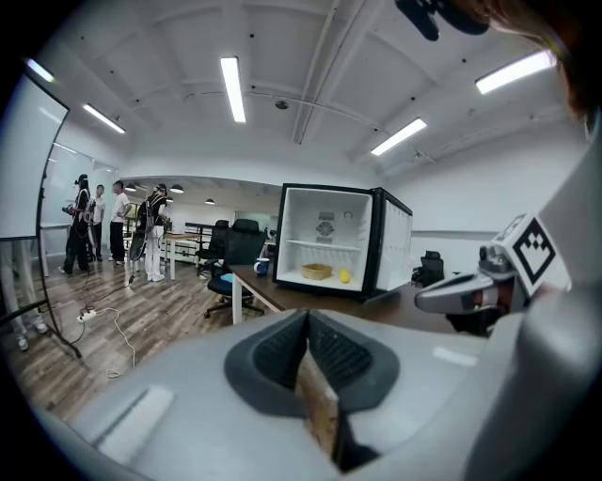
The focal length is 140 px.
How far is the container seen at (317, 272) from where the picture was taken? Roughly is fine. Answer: 0.6 meters
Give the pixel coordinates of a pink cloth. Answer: not in this picture
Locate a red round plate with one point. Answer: not in the image
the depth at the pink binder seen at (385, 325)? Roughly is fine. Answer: not in frame
